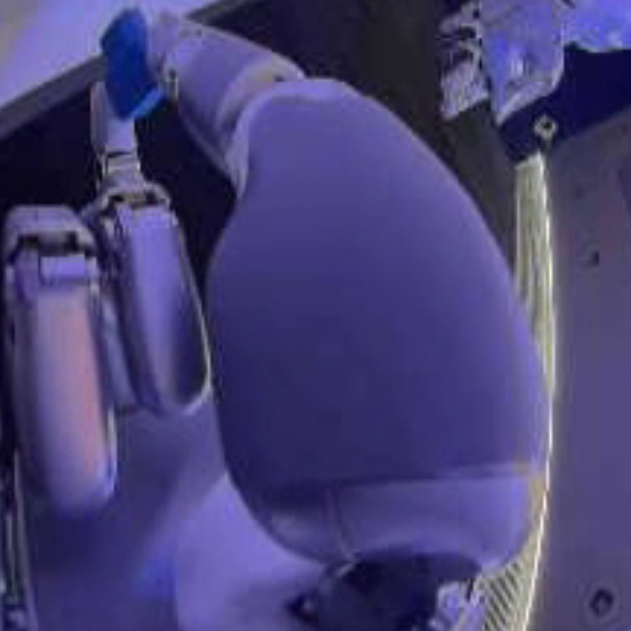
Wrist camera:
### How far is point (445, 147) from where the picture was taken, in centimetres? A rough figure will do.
Depth: 155 centimetres.

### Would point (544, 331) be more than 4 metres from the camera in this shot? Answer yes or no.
No

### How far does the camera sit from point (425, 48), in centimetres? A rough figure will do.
I'd estimate 163 centimetres.

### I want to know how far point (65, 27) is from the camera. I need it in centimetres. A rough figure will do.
Maybe 12 centimetres.

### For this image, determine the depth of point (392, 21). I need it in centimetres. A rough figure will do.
Point (392, 21) sits about 143 centimetres away.

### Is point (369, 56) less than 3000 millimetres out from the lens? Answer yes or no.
Yes

